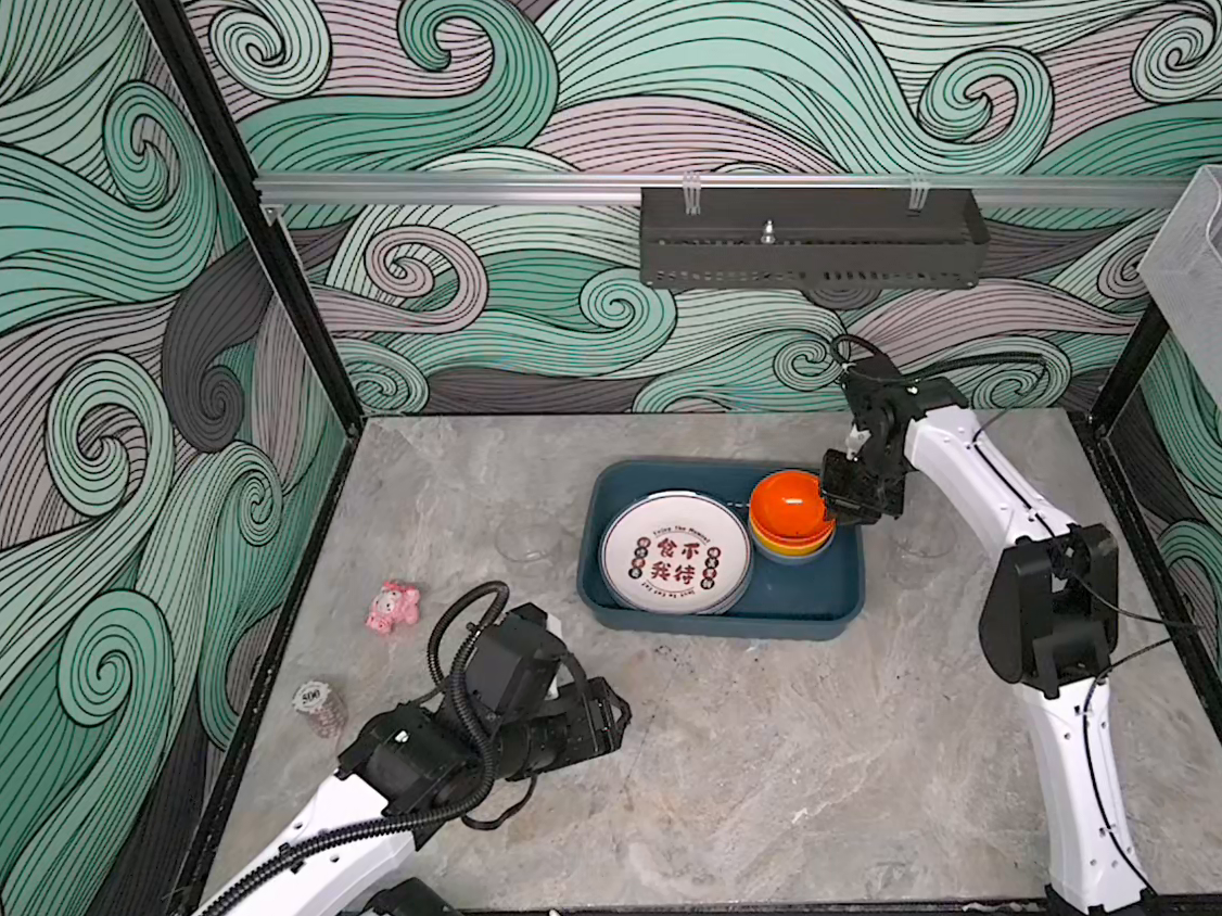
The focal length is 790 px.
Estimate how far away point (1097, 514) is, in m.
1.137
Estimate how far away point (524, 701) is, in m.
0.598
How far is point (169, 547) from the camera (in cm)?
85.8
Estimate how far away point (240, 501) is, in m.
0.989
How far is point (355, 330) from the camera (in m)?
1.173
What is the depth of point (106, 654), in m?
0.766
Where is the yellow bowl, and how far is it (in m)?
(780, 552), 1.024 m
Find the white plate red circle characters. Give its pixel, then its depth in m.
(679, 552), 1.044 m
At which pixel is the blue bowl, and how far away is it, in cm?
(769, 555), 102.7 cm
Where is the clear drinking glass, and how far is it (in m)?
(530, 548), 1.046 m
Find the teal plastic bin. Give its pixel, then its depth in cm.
(666, 544), 105.5 cm
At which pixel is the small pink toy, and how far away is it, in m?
(396, 602), 0.985 m
